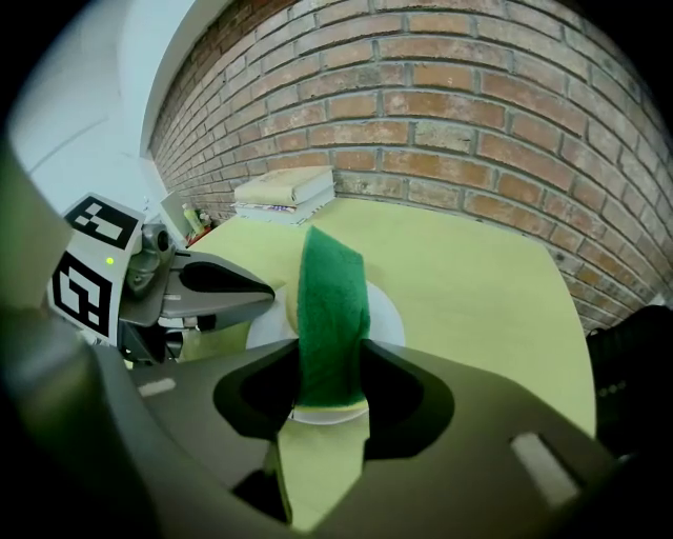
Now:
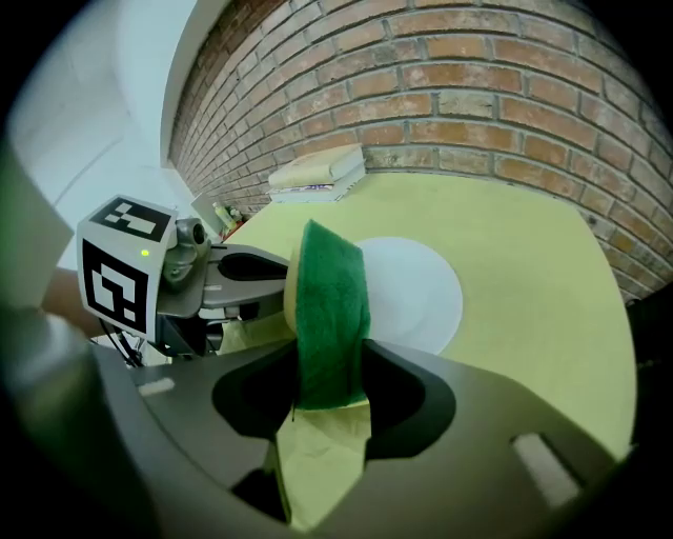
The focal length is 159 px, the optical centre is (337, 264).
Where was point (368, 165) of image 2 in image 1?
[338, 189]
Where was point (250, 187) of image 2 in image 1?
[222, 194]
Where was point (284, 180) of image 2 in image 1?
[248, 196]
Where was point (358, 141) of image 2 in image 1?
[329, 163]
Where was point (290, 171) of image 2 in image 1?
[256, 187]
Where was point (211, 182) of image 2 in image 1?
[185, 181]
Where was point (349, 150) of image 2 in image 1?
[319, 172]
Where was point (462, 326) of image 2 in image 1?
hidden
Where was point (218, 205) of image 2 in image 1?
[188, 207]
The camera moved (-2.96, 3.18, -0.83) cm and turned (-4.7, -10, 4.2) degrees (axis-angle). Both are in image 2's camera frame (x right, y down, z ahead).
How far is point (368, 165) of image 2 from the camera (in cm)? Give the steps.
Same point in image 1: (338, 189)
Lens distortion: too large to triangulate
Estimated depth: about 38.3 cm
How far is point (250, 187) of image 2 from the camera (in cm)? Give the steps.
Same point in image 1: (222, 194)
Lens distortion: too large to triangulate
Estimated depth: about 75.3 cm
